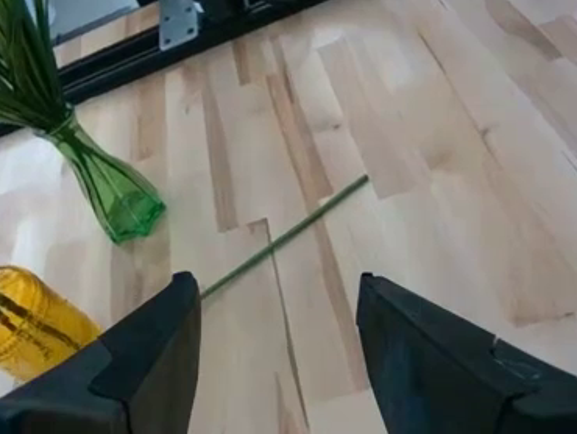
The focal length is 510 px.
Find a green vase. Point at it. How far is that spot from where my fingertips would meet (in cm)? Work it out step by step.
Where the fingertips would meet: at (282, 296), depth ≈ 11.0 cm
Green vase: at (122, 194), depth ≈ 43.7 cm
Forward = object depth - fingertip depth = 43.7 - 11.0 = 32.7 cm
Right of the fingertips ≈ -10.8 cm
Down from the fingertips ≈ -3.0 cm
Total distance = √(forward² + right² + down²) = √(32.7² + (-10.8)² + (-3.0)²) = 34.6 cm
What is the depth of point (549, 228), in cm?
32.2
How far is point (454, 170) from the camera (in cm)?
37.5
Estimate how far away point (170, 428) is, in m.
0.080
